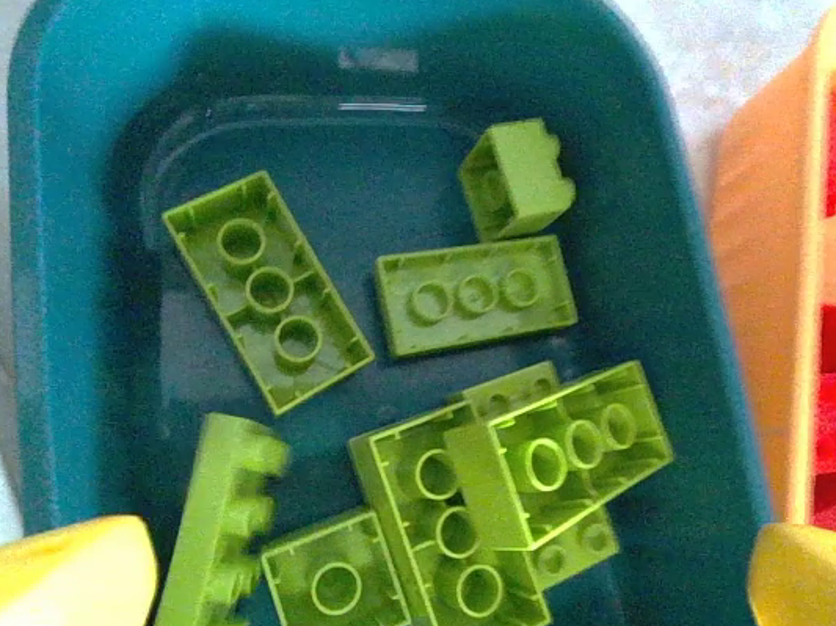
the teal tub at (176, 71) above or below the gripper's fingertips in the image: above
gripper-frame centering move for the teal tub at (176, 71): left by 3.1 inches, up by 2.4 inches
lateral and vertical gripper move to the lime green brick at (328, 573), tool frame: left by 1.3 inches, down by 2.2 inches
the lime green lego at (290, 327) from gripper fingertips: 3.9 inches
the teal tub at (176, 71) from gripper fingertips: 6.1 inches
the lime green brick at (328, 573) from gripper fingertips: 3.2 inches
